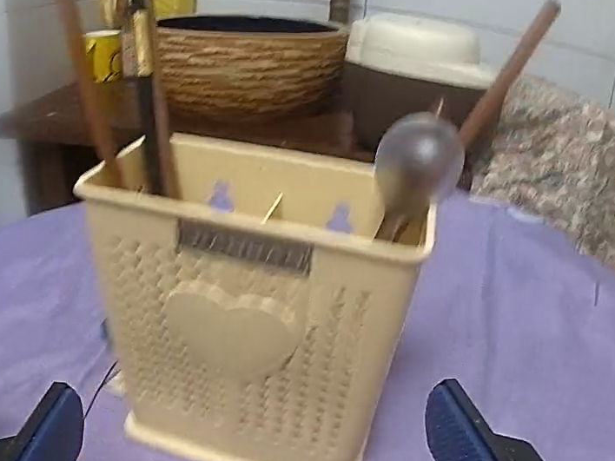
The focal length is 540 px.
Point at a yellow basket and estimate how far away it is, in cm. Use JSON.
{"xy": [254, 322], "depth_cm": 21.0}
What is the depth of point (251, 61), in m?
0.747
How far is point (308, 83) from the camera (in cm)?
80.8
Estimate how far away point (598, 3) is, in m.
0.896
